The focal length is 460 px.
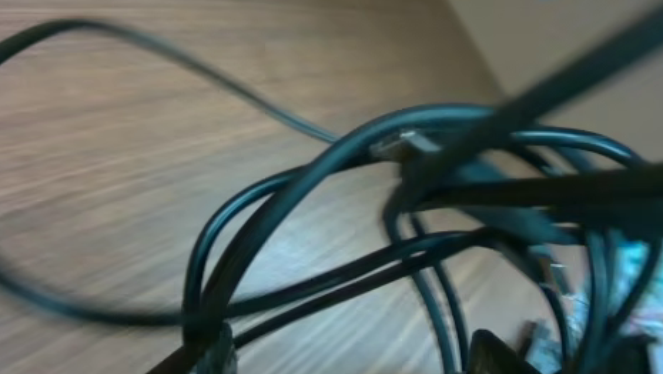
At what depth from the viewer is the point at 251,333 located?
0.334 m

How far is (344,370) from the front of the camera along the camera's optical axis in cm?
37.3

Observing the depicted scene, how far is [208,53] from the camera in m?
0.431

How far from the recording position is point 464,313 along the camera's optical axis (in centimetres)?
50.0

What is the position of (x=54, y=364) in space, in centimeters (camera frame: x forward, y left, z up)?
(25.8, 15.0, -9.6)

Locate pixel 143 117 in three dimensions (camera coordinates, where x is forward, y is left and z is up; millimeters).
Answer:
(359, 142, 53)

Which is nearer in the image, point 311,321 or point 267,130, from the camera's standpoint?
point 311,321

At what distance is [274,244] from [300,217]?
0.041m

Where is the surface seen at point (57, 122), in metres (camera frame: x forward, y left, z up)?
(0.316, 0.182, 0.043)

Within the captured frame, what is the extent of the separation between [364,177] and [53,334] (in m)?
0.313

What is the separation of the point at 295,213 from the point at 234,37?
7.44 inches

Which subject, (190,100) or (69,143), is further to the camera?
(190,100)

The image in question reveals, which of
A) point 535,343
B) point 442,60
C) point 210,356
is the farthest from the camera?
point 442,60

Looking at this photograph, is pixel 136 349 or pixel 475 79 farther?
pixel 475 79

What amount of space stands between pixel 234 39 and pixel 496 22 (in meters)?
0.616

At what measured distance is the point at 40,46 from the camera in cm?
33.3

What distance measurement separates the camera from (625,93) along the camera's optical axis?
2.566 feet

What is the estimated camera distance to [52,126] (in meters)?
0.313

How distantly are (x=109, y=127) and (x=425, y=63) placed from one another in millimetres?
505

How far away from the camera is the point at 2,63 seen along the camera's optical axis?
1.020ft

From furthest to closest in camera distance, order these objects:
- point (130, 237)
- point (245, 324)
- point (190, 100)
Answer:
point (190, 100), point (245, 324), point (130, 237)

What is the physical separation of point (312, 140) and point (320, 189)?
0.055 m

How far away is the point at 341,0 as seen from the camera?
630mm
